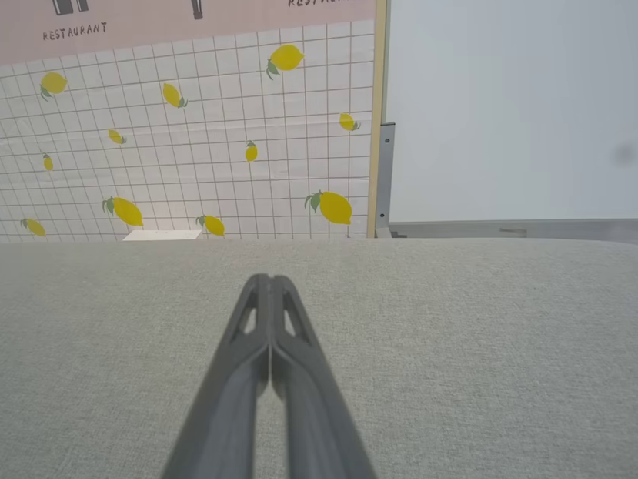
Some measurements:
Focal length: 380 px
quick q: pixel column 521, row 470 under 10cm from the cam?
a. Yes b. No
b.
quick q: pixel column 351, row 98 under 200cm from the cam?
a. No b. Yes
b.
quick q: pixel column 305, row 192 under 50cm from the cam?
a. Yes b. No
b.
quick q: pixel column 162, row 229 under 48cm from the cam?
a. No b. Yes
a.
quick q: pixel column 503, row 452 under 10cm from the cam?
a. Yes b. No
b.
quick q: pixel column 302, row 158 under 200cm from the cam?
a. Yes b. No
a.
